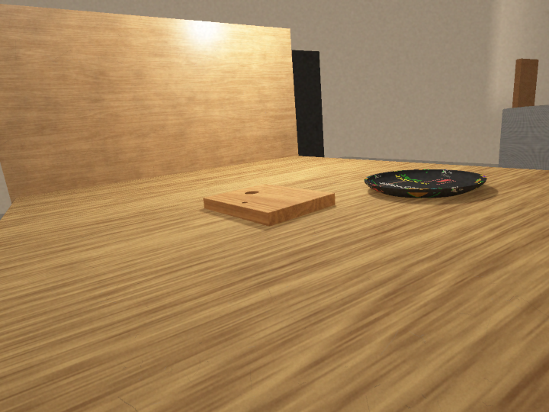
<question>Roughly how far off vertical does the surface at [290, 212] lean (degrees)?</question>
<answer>0 degrees</answer>
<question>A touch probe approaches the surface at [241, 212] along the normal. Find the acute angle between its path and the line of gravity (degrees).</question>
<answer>90 degrees</answer>
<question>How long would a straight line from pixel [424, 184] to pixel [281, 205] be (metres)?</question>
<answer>0.270 m</answer>
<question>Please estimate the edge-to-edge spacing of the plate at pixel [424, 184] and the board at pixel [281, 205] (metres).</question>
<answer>0.072 m</answer>
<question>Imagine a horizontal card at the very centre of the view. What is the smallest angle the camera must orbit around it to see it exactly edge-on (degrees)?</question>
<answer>14 degrees</answer>
